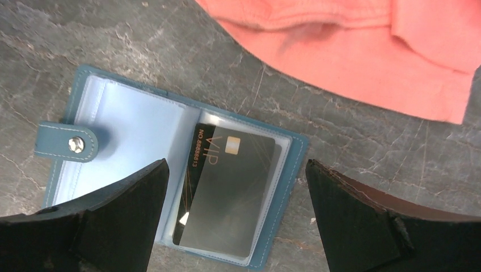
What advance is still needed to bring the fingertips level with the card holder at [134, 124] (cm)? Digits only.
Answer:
2.2
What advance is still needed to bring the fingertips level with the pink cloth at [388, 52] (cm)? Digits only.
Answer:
6.9
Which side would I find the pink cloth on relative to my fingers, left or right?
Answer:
right
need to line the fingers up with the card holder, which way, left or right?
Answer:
left
